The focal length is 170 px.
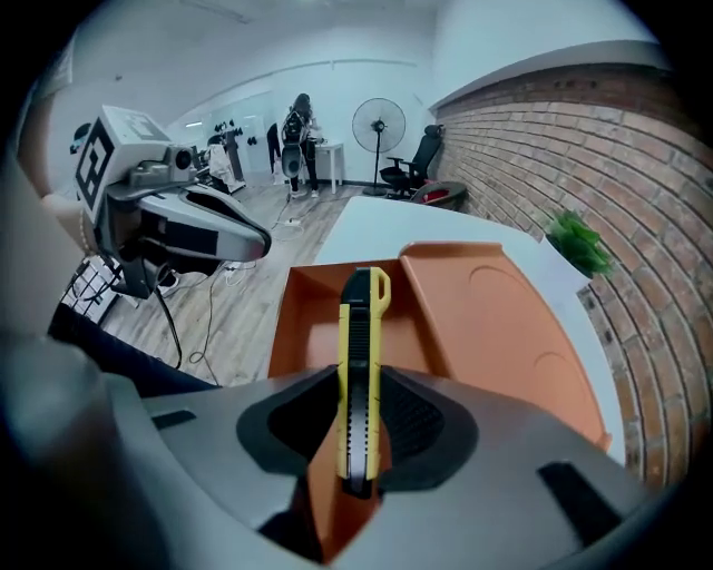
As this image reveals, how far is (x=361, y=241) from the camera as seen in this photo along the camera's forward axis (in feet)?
0.995

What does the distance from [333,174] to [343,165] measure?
503 millimetres

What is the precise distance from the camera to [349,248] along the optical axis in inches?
11.25

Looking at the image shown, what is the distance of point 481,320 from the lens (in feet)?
0.374

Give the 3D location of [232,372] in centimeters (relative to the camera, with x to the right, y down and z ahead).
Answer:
(-70.0, 49.7, 74.8)

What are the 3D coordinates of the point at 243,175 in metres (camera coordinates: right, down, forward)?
(-2.504, -2.375, 2.897)

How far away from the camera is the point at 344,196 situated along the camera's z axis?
2.433 meters

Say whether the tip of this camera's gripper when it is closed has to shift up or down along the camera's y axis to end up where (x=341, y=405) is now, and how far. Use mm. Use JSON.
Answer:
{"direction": "down", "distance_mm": 28}

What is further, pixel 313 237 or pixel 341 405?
pixel 313 237

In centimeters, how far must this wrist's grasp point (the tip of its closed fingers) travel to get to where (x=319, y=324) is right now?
7.7

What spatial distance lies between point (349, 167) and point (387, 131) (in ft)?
2.948

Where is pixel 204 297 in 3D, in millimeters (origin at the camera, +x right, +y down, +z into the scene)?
(-1201, 112, 1050)

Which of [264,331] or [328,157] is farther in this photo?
[328,157]

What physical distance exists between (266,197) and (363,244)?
9.553 ft

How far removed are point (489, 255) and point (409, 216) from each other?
0.258 metres

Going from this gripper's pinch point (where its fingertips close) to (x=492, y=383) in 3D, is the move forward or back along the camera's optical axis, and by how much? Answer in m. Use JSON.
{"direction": "back", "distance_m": 0.025}

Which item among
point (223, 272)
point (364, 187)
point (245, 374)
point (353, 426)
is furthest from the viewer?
point (364, 187)

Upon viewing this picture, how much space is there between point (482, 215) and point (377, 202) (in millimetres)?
875

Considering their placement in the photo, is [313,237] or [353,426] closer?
[353,426]

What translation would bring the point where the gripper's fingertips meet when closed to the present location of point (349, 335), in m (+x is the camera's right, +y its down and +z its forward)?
(0.001, -0.019, 0.001)

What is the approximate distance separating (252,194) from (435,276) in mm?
3531

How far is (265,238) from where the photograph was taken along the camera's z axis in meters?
0.116

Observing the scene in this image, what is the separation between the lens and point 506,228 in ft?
1.318

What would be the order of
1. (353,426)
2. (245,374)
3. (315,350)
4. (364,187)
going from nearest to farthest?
(353,426) < (315,350) < (245,374) < (364,187)

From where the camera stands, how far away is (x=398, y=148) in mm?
2173

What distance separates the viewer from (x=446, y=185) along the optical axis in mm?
1283

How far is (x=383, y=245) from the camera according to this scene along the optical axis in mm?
296
